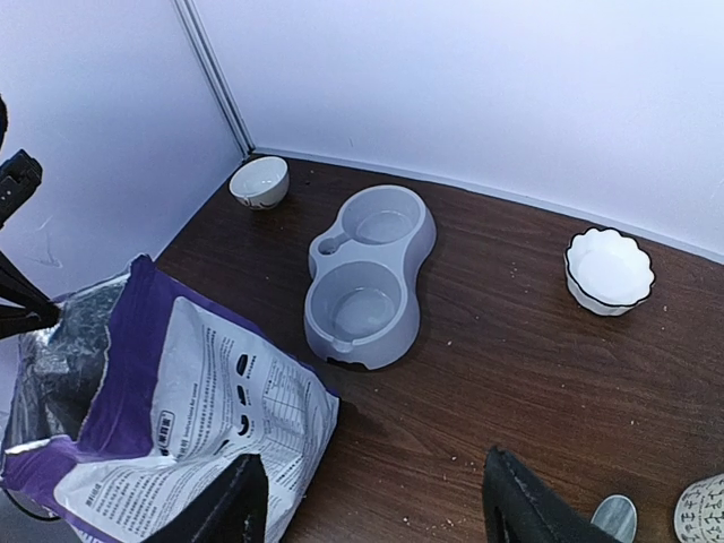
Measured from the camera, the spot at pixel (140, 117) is 635 mm away.
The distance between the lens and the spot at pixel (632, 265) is 467 mm.
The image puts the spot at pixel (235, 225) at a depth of 711 mm.
